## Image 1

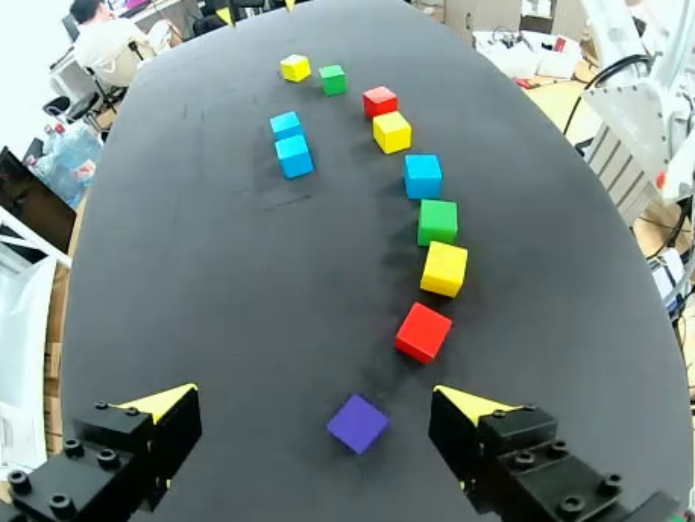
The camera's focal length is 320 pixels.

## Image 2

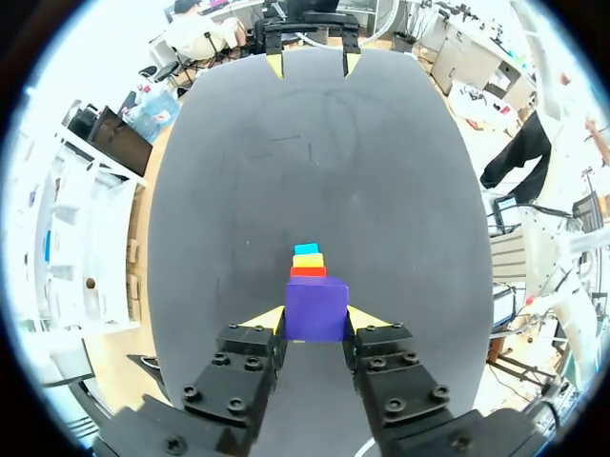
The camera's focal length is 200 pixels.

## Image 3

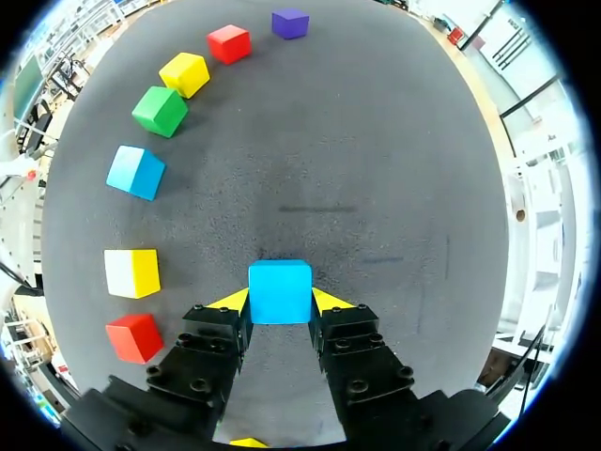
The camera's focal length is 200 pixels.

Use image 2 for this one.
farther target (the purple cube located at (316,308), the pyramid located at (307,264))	The pyramid
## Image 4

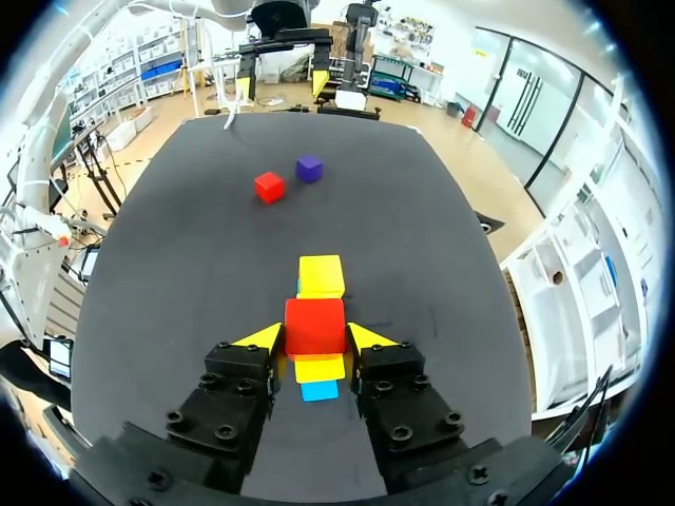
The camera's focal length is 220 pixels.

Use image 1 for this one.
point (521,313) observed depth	0.238 m
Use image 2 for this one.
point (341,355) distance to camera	0.262 m
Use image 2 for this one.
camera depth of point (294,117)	0.344 m
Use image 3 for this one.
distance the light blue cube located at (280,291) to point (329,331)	0.030 m
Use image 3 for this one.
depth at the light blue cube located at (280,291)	0.085 m
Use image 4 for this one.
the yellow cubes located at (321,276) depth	0.157 m
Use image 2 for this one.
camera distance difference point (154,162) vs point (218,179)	0.897 m
